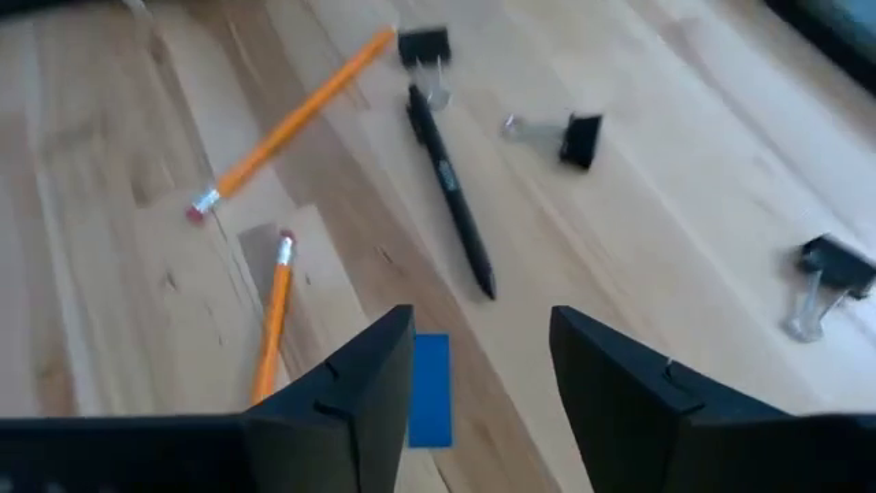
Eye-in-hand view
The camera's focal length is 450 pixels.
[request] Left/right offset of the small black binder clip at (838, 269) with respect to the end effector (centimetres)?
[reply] 19.9 centimetres right
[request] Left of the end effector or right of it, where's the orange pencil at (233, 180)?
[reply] left
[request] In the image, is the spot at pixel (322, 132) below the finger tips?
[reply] no
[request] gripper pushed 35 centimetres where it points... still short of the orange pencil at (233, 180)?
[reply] no
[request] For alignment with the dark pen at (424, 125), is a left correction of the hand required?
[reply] yes
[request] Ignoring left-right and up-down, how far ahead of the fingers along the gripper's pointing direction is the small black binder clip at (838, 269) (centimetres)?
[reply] 12.2 centimetres
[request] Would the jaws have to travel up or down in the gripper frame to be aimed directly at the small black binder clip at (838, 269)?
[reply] down
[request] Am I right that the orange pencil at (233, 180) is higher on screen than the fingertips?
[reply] yes
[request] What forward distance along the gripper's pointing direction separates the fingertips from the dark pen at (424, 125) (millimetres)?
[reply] 181 millimetres
